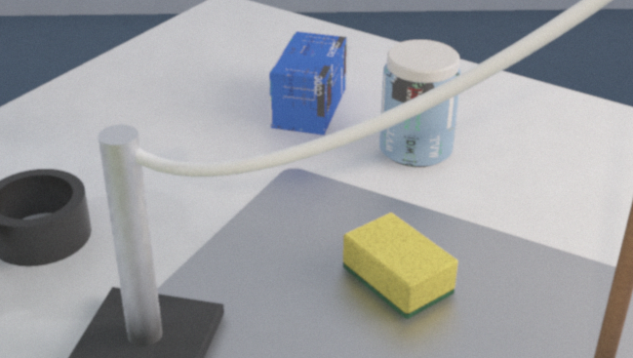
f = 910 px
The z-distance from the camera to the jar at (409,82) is 97.1 centimetres.
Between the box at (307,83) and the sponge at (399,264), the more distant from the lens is the box.
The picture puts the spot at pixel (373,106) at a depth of 114.4 centimetres.
